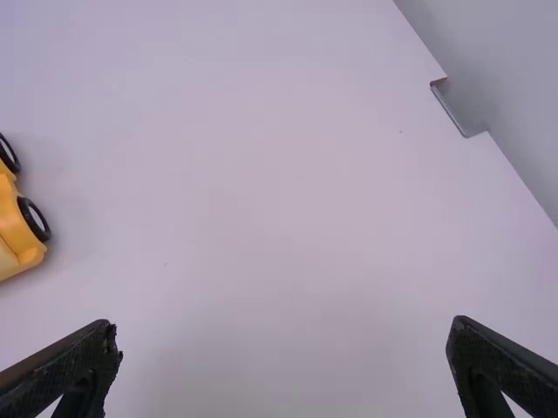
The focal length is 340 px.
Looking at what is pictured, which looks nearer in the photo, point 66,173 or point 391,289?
point 66,173

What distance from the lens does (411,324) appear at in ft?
0.76

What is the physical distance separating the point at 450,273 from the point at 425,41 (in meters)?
0.27

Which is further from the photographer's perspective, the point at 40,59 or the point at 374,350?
the point at 40,59

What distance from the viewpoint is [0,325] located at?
0.18 metres

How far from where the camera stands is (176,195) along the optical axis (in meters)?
0.23

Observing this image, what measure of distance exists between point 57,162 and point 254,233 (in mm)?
134

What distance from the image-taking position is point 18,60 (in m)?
0.24

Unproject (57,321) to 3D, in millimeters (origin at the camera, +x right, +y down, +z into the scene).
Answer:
(-121, 59, 184)

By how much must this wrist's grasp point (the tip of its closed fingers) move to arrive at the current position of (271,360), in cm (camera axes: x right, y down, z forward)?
(-0.6, 5.2, 10.7)

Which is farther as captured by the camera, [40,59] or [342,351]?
[40,59]

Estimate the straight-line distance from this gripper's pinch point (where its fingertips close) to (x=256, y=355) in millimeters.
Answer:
118

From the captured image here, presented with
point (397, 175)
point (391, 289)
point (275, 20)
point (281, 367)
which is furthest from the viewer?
point (275, 20)

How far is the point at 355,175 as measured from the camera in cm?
26.5

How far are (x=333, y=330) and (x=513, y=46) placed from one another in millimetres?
296

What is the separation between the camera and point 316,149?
10.47 inches

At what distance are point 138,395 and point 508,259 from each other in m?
0.28

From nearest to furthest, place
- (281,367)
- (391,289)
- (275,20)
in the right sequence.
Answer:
(281,367) → (391,289) → (275,20)

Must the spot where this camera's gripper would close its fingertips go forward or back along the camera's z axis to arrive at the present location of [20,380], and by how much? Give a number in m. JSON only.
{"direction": "back", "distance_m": 0.032}

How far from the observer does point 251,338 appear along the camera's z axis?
204 millimetres

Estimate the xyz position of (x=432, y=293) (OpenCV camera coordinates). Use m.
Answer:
(0.109, 0.058, 0.243)

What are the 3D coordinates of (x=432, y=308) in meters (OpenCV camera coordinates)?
(0.107, 0.067, 0.239)

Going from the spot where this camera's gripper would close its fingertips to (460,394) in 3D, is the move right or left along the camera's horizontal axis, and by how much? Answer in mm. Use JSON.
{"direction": "right", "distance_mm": 47}

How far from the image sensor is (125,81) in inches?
9.80

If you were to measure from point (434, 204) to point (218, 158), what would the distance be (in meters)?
0.17

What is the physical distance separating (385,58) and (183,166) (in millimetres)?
223

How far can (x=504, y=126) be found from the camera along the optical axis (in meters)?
0.33
